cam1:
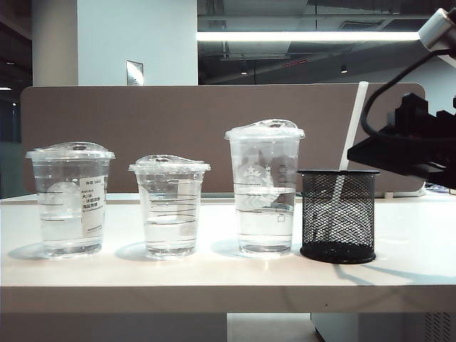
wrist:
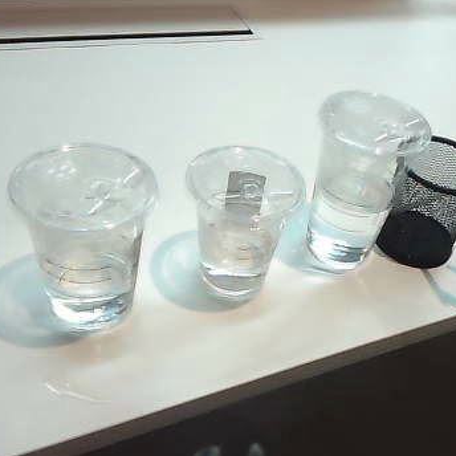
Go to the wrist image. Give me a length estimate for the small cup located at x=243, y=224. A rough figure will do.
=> Approx. 12 centimeters
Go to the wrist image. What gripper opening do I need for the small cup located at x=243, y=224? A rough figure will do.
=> Approx. 8 centimeters
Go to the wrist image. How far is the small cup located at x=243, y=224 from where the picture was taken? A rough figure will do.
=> Approx. 46 centimeters
